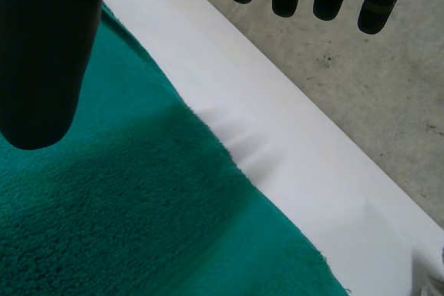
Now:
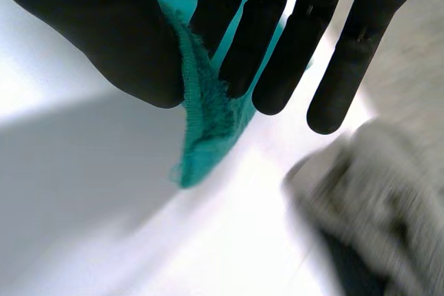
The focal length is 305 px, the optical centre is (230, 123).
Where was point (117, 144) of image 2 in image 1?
out of view
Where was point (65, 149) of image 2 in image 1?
out of view
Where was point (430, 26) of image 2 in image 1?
[437, 107]
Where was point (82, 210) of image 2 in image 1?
out of view
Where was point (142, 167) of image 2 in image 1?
out of view
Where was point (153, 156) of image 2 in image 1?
out of view
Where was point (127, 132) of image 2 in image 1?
out of view
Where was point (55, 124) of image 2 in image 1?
out of view
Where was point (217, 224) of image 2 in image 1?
out of view
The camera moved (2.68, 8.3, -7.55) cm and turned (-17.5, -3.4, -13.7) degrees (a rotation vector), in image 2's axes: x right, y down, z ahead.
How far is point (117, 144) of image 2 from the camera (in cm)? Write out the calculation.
Same point in image 1: out of view, so can't triangulate
Estimated depth ≈ 19.8 cm
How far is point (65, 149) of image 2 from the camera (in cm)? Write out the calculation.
Same point in image 1: out of view, so can't triangulate
Estimated depth ≈ 17.7 cm
